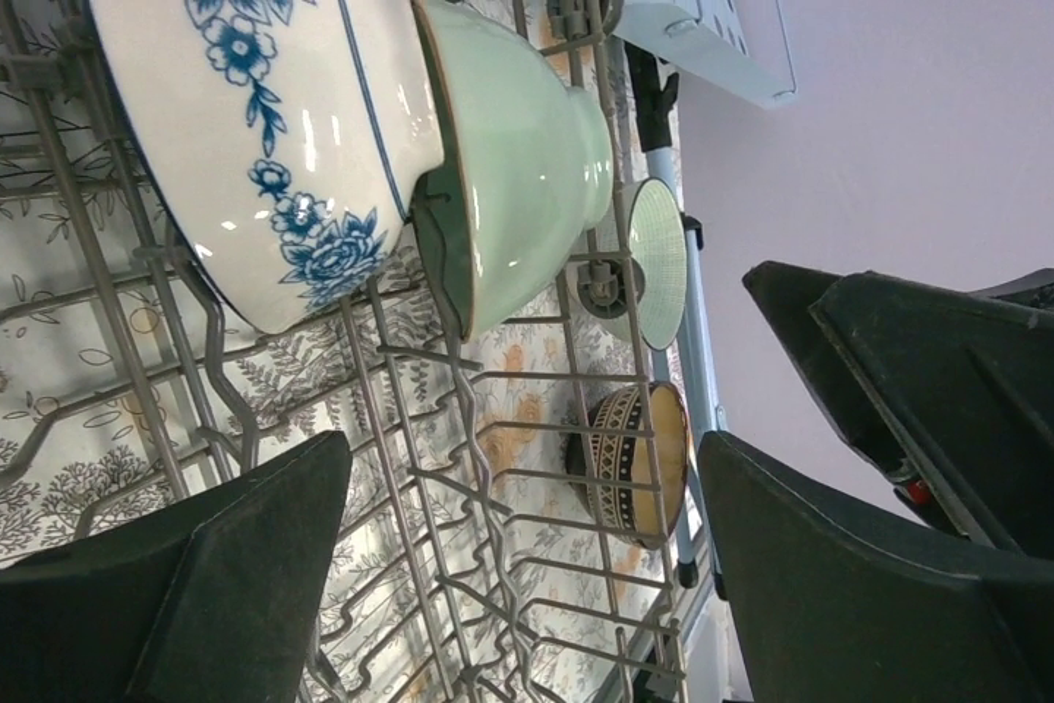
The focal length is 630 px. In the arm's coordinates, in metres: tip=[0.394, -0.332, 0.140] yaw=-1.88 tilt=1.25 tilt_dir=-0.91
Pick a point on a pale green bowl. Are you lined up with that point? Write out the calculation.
Pale green bowl: pixel (517, 191)
Spot straight below the gripper: (221, 417)
Offset right in the picture ≈ 0.030 m
Offset up in the picture ≈ 0.070 m
Picture right, in the arm's axes = (cos(yaw), sin(yaw)) = (cos(-1.88), sin(-1.88)) = (-0.304, -0.953)
Picture up, in the arm's axes = (-sin(yaw), cos(yaw)) = (0.953, -0.304)
Move = offset right · picture right + offset up · picture up = 0.030 · (-0.304, -0.953) + 0.070 · (0.953, -0.304) = (0.058, -0.050) m
New position = tip + move = (0.394, -0.332) + (0.058, -0.050) = (0.452, -0.382) m
Distance to move = √(0.058² + (-0.050)²) = 0.077 m
Lined up (within 0.02 m)? 0.077 ≥ 0.02, so no
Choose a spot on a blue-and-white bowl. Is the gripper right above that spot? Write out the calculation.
Blue-and-white bowl: pixel (275, 95)
Spot straight below the gripper: (221, 417)
Offset right in the picture ≈ -0.048 m (as if seen from straight overhead; perspective puts the point's pixel right of the landing spot)
Offset up in the picture ≈ 0.070 m
Picture right, in the arm's axes = (cos(yaw), sin(yaw)) = (cos(-1.88), sin(-1.88)) = (-0.304, -0.953)
Picture up, in the arm's axes = (-sin(yaw), cos(yaw)) = (0.953, -0.304)
Move = offset right · picture right + offset up · picture up = -0.048 · (-0.304, -0.953) + 0.070 · (0.953, -0.304) = (0.081, 0.024) m
New position = tip + move = (0.394, -0.332) + (0.081, 0.024) = (0.475, -0.308) m
Distance to move = √(0.081² + 0.024²) = 0.084 m
Lined up (within 0.02 m)? 0.084 ≥ 0.02, so no
